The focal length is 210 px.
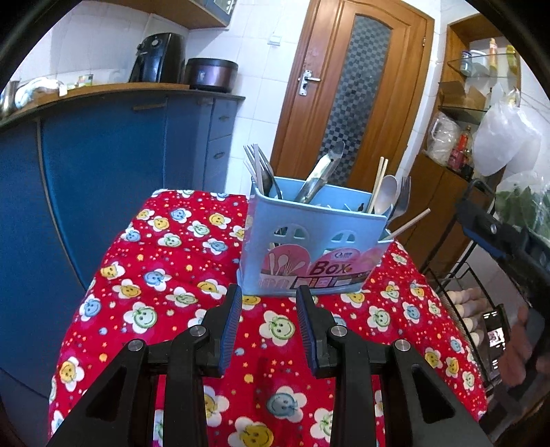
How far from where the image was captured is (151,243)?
293mm

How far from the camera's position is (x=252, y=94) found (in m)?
1.162

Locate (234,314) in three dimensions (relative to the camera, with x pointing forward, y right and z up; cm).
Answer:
(10.1, -1.8, -3.9)

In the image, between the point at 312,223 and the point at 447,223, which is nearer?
the point at 312,223

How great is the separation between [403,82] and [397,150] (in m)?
0.490

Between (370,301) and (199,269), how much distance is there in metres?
0.246

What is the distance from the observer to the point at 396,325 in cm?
24.7

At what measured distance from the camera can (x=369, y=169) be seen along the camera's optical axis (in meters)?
1.291

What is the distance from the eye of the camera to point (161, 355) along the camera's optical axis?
63mm

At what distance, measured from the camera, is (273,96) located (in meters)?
1.152

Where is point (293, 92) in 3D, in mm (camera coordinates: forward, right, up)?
(1096, 141, 888)

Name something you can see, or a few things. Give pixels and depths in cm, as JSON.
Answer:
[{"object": "wooden door", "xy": [350, 96], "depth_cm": 105.5}, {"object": "spoon", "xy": [388, 192], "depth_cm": 25.8}, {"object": "red flowered cloth", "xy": [165, 274], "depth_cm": 25.5}, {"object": "light blue utensil box", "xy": [309, 248], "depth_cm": 21.5}]

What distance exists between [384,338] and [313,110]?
4.264ft

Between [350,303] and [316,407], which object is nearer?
[316,407]

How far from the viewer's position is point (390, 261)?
0.390 meters

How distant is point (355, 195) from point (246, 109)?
1268 millimetres

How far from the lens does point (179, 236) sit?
323 millimetres

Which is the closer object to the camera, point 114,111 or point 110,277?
point 110,277
